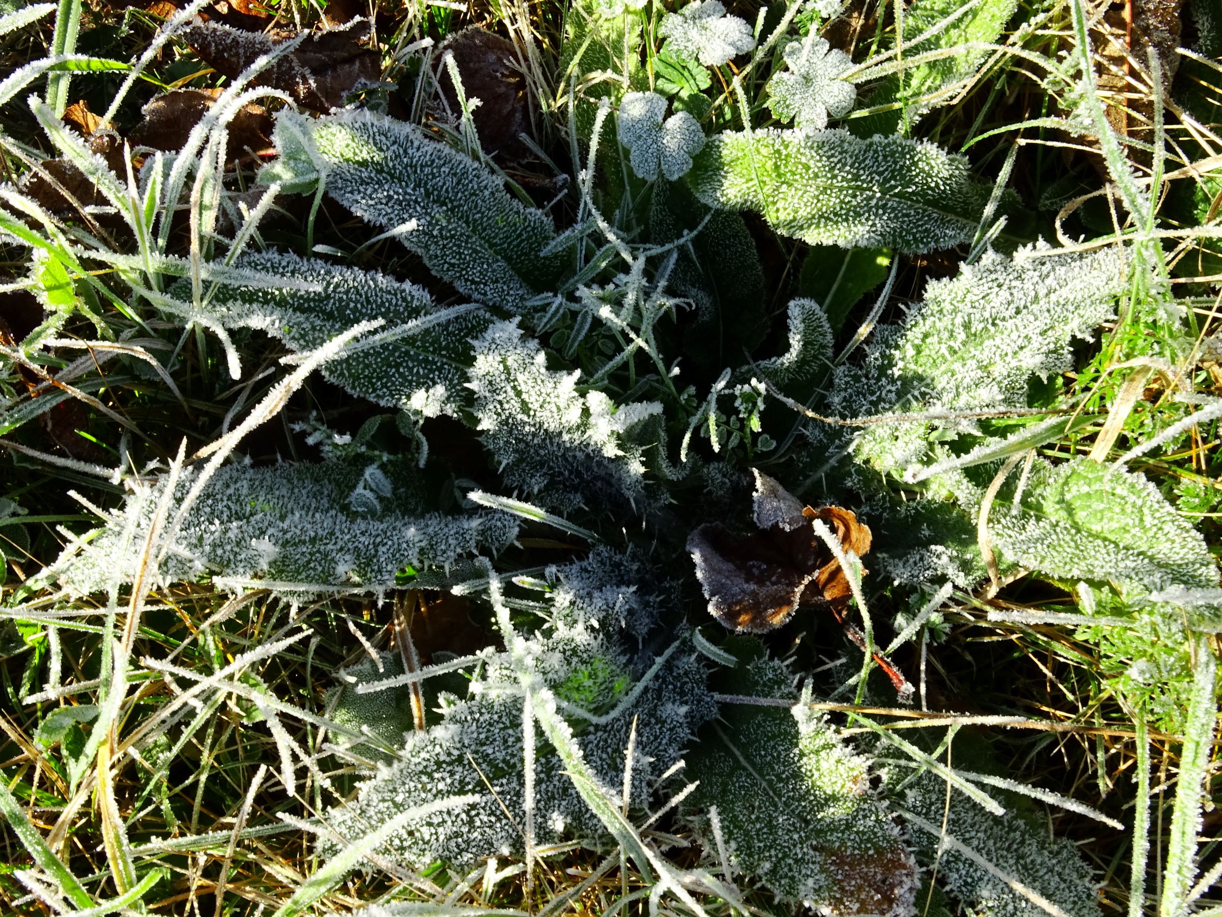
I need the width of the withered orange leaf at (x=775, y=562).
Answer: 0.037 m
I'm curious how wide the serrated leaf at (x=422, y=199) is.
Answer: 0.027 m
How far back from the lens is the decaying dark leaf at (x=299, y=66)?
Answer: 0.376 m
